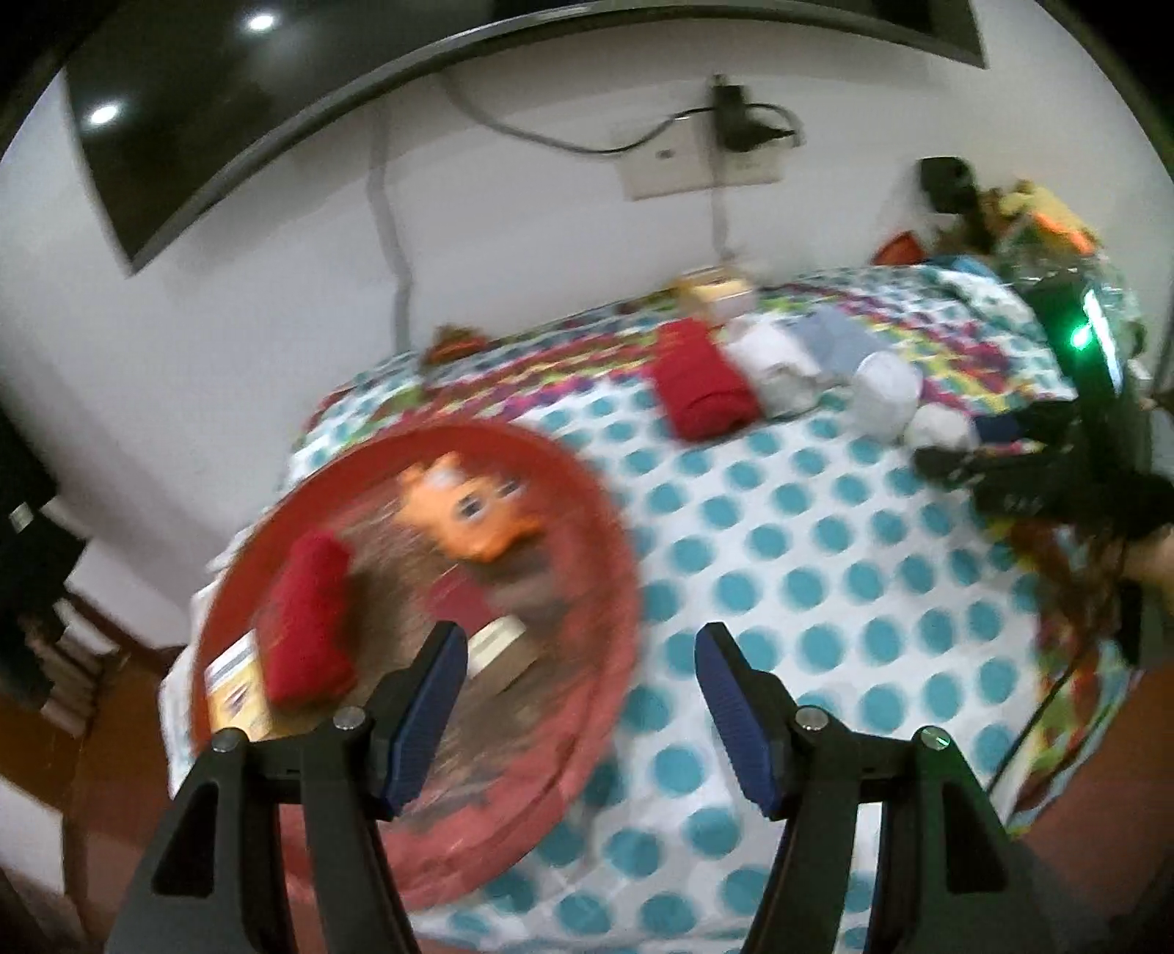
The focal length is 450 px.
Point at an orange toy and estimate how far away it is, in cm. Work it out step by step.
Position in the image: (475, 518)
Endpoints: (446, 554), (483, 475)
Span in pixels = √((483 - 446)² + (554 - 475)²) = 87 px
Actual span ≈ 4.9 cm
Depth = focal length × actual span / span in pixels = 450 × 4.9 / 87 = 25.3 cm
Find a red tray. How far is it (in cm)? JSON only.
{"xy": [442, 856], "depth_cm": 15.4}
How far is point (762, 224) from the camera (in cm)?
38.9
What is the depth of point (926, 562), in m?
0.187
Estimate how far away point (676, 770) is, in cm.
16.4
